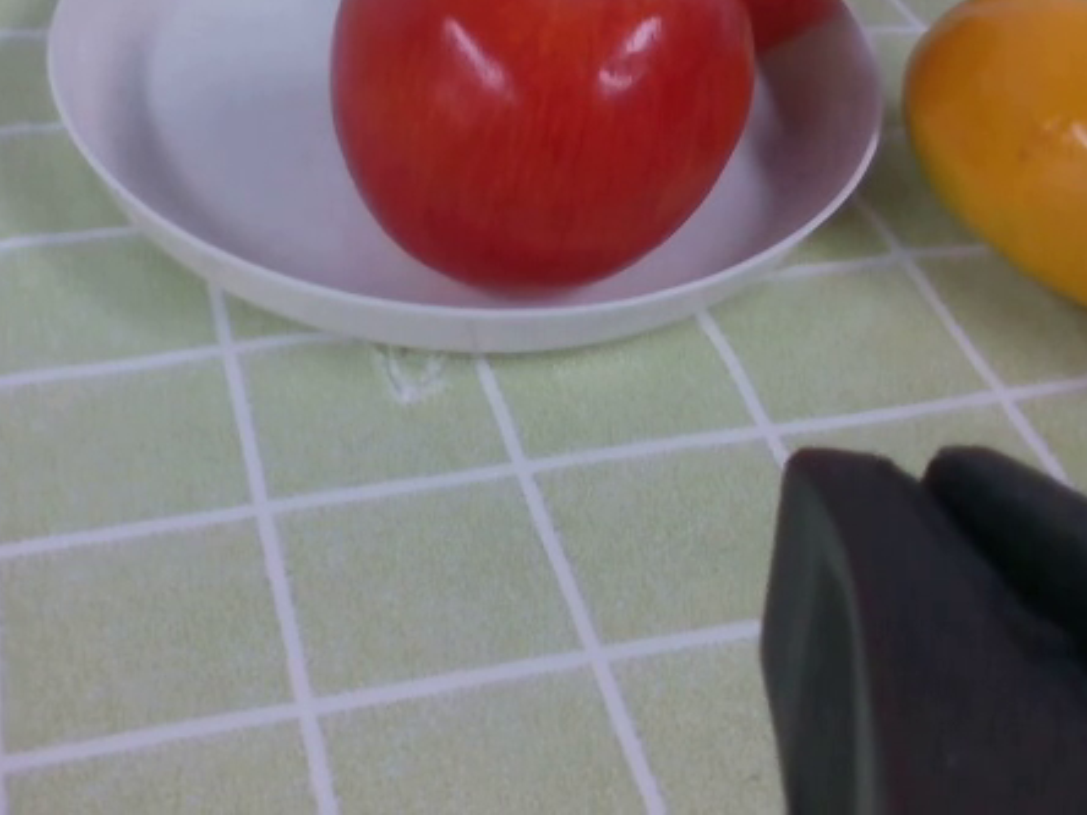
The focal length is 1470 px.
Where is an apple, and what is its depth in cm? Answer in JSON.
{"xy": [547, 55], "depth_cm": 25.3}
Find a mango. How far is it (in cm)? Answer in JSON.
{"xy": [1014, 79], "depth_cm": 29.2}
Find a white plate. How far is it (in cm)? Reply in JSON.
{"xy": [192, 25], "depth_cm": 36.8}
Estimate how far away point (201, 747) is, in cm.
23.0
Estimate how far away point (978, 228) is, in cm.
30.0
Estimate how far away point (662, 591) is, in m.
0.252
